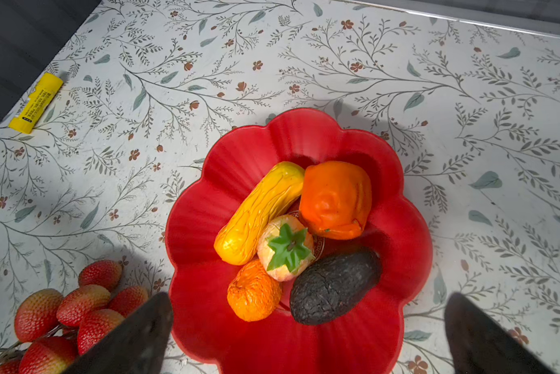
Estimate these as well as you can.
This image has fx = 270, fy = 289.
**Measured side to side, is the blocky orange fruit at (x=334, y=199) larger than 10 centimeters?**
no

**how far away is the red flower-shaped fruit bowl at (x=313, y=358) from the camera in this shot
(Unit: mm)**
approx. 234 millimeters

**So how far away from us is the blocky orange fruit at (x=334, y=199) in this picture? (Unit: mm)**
approx. 243 millimeters

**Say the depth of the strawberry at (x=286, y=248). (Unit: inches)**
approx. 9.2 inches

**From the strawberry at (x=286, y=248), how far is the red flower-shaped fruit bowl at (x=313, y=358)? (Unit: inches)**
approx. 3.6 inches

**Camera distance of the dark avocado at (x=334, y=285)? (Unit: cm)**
approx. 23.4 centimeters

